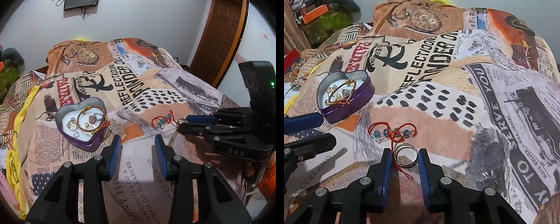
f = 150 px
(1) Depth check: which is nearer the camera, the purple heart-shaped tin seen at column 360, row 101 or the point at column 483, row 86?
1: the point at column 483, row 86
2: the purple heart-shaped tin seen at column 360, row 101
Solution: 1
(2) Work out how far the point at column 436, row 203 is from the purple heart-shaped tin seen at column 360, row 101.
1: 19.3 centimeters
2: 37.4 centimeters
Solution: 1
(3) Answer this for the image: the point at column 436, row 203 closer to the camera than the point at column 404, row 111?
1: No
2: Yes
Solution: 2
